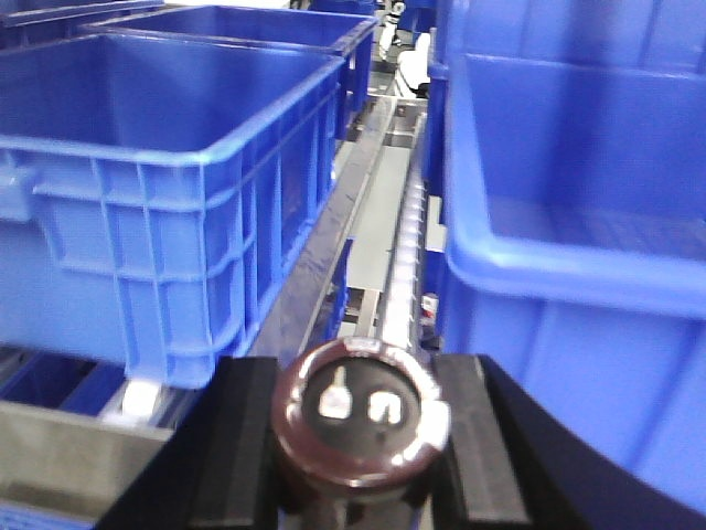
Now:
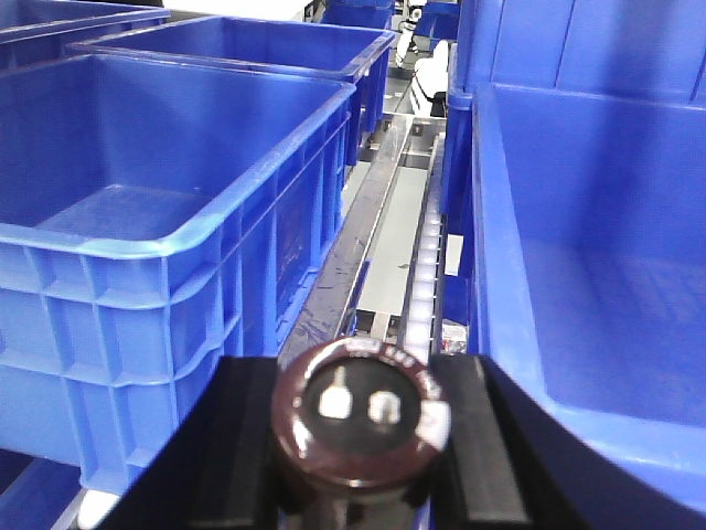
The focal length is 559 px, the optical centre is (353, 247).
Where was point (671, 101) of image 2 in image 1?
[622, 67]
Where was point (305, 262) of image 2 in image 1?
[302, 214]
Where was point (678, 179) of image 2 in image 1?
[631, 138]
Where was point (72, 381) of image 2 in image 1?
[122, 280]
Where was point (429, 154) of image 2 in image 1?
[412, 133]
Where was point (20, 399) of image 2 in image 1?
[75, 300]
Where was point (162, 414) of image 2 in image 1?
[196, 309]
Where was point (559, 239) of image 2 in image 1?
[528, 195]
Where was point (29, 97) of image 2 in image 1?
[49, 69]
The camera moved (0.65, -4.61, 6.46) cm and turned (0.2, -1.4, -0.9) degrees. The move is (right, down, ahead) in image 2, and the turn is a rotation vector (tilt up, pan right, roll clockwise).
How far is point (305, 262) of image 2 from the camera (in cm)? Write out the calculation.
Match in image 1: (302, 214)
Lens distortion: small
Corrected for the turn = (302, 214) rotated by (-0.2, 1.4, 0.9) degrees = (316, 215)
Disparity in y = 215 - 262 = -47 px
Pixels from centre = 215 - 247 = -32 px
Depth = (focal length * move down - pixels from centre * move ahead) / disparity = (559 * (-4.61) - (-32) * 6.46) / (-47) = (-2576.99 - (-206.72)) / (-47) = -2370.27 / (-47) = 50.4 cm
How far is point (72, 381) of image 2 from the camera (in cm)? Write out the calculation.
Match in image 1: (122, 280)
Lens distortion: small
Corrected for the turn = (122, 280) rotated by (-0.2, 1.4, 0.9) degrees = (137, 278)
Disparity in y = 278 - 381 = -103 px
Pixels from centre = 278 - 247 = 31 px
Depth = (focal length * move down - pixels from centre * move ahead) / disparity = (559 * (-4.61) - 31 * 6.46) / (-103) = (-2576.99 - 200.26) / (-103) = -2777.25 / (-103) = 27.0 cm
